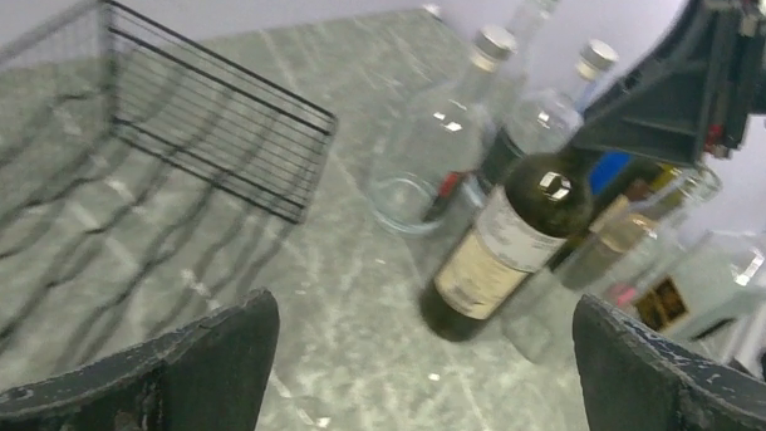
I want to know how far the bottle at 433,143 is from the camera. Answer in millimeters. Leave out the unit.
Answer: 502
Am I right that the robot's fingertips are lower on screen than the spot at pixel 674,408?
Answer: no
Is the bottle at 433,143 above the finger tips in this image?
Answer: yes
